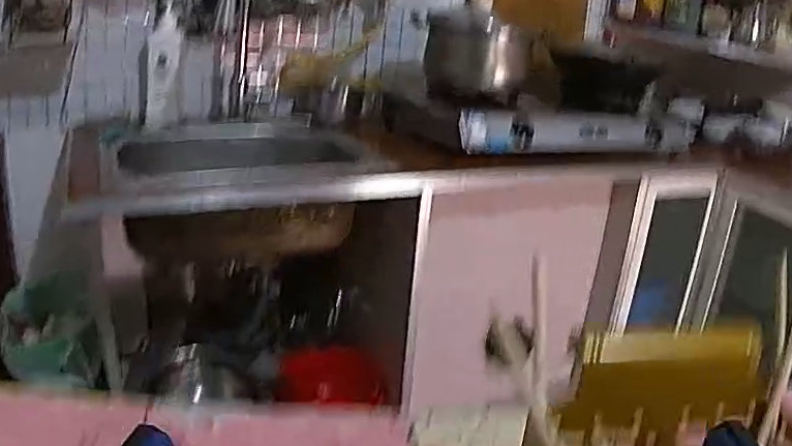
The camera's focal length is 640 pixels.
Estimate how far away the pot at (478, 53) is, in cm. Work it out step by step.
Physical span ≈ 24.5 cm
Opposite edges: (425, 47), (537, 55)
Apparent span = √((537 − 425)² + (55 − 47)²) = 112 px
Depth = focal length × physical span ÷ apparent span = 640 × 24.5 ÷ 112 = 140.0 cm
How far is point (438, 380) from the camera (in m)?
1.376
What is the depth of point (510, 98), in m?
1.382
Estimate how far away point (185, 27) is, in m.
1.272
